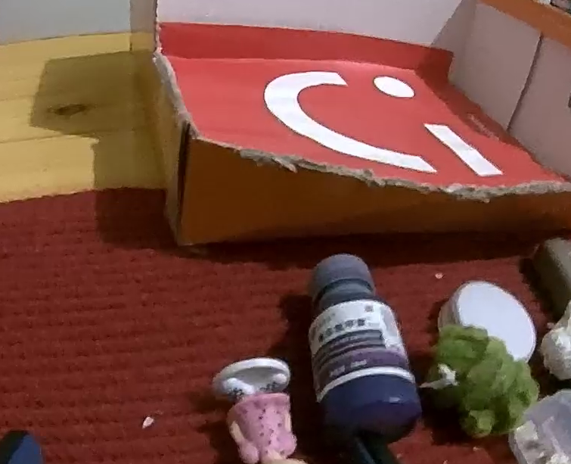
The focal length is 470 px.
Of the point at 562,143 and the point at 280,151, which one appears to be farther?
the point at 562,143

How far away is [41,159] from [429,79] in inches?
12.92

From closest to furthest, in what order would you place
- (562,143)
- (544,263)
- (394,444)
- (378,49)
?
(394,444)
(544,263)
(562,143)
(378,49)

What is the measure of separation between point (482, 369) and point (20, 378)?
14.4cm

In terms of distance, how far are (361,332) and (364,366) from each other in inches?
0.44

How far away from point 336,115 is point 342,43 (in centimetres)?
10.2

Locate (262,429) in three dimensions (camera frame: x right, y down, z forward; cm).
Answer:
(-0.5, 5.0, 11.0)

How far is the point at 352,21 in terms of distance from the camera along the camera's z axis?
1.141ft

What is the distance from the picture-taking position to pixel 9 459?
74 mm

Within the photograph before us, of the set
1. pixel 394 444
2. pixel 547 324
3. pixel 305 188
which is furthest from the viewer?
pixel 547 324

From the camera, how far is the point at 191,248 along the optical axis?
175 mm

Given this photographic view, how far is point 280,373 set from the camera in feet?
0.405

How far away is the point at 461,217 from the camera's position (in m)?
0.188

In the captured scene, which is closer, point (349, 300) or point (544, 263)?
point (349, 300)

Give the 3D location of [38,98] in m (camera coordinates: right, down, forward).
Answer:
(-0.154, -0.093, 0.263)

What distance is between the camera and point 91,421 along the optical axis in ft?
0.379

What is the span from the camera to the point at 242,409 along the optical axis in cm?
11.3

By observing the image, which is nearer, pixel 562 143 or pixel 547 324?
pixel 547 324

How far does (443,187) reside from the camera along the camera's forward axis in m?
0.161

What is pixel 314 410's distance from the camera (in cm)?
13.5

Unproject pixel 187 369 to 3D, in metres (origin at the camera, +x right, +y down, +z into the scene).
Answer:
(-0.030, 0.042, 0.136)

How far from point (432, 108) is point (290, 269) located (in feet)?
0.760

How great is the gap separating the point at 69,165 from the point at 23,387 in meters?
0.125
